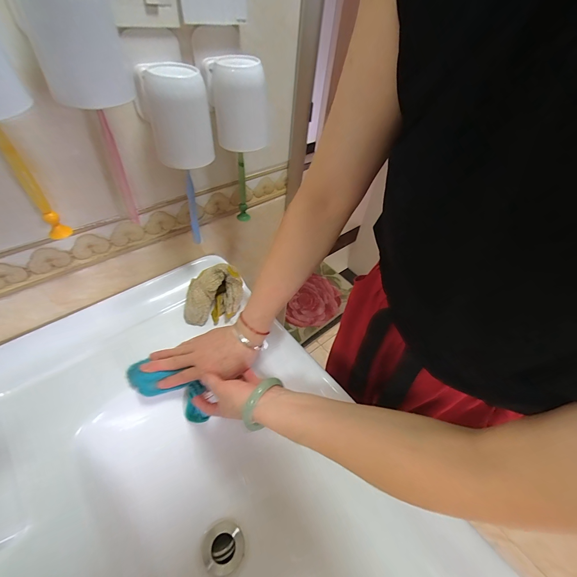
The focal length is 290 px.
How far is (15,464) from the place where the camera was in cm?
35.4

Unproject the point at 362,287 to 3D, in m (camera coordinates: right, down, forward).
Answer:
(0.136, -0.003, 0.535)

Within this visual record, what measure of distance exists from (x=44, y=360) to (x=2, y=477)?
0.511ft

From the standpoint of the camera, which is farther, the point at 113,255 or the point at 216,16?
the point at 113,255

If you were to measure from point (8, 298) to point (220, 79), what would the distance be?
41.8 cm

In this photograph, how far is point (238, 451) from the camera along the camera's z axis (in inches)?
19.06

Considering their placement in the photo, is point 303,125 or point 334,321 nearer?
point 303,125

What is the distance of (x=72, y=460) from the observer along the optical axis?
38.4cm

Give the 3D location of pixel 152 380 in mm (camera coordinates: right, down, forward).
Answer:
(-208, 140, 444)

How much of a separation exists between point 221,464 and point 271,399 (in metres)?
0.23

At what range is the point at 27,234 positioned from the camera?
37.5 centimetres

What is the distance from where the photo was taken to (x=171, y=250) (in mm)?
537

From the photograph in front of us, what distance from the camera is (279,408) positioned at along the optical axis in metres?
0.33

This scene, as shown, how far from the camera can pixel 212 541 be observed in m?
0.43

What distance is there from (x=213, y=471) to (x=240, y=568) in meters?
0.13

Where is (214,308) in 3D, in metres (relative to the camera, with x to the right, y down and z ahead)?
(-0.139, 0.037, 0.546)

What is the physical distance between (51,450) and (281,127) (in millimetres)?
596

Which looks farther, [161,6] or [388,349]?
[388,349]

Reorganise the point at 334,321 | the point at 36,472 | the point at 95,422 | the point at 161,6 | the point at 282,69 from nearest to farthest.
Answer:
the point at 161,6 → the point at 36,472 → the point at 95,422 → the point at 282,69 → the point at 334,321

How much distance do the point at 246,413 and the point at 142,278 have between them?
1.103ft

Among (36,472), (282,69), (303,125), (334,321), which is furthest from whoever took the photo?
(334,321)

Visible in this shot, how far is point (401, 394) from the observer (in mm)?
447

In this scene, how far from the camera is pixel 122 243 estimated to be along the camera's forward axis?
46.6 centimetres
